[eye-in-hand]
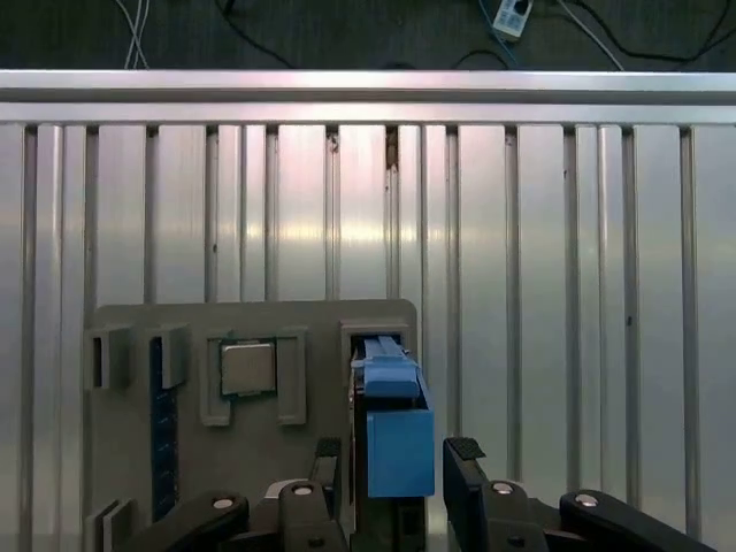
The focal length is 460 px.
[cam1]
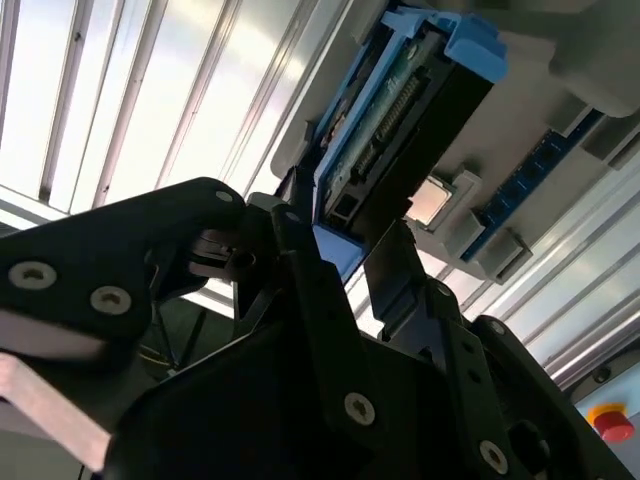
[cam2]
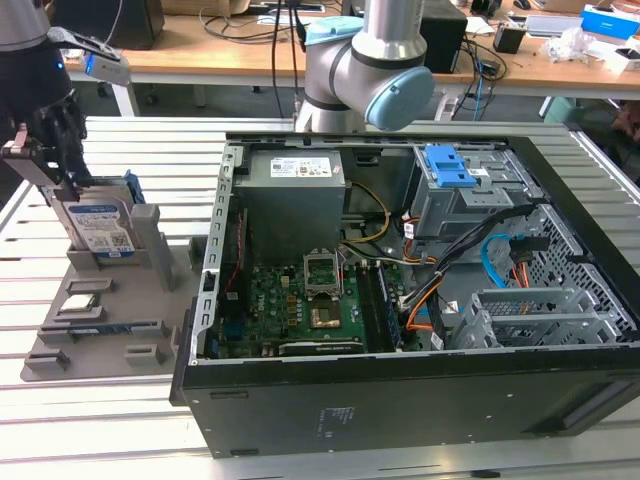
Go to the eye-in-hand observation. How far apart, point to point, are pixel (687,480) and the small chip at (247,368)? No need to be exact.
30 cm

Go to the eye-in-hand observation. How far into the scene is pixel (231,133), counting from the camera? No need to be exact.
30 cm

